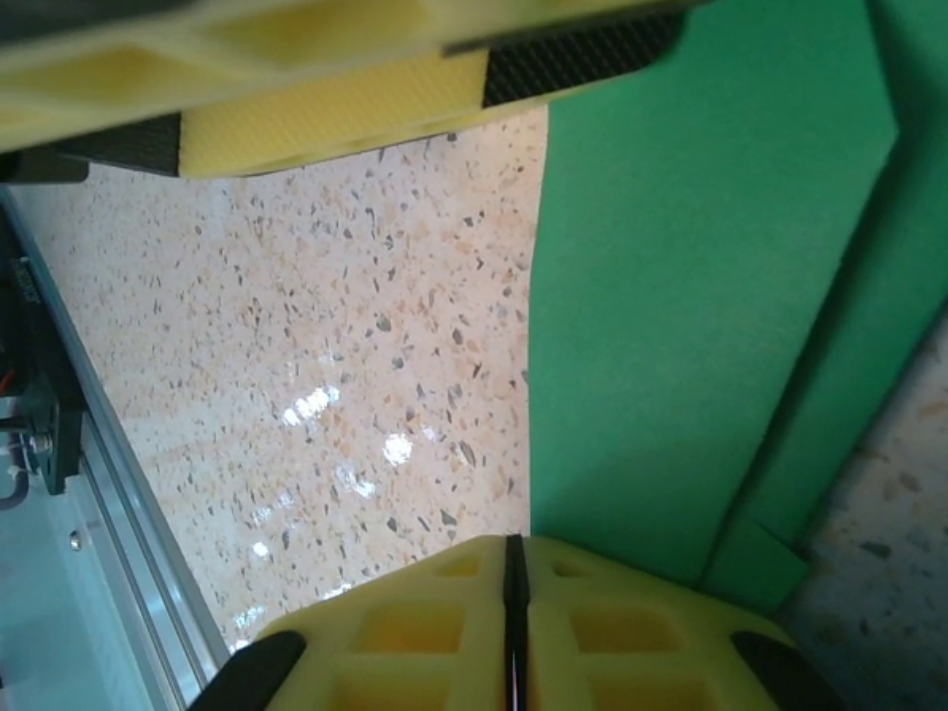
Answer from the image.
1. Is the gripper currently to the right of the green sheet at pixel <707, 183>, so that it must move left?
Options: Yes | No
No
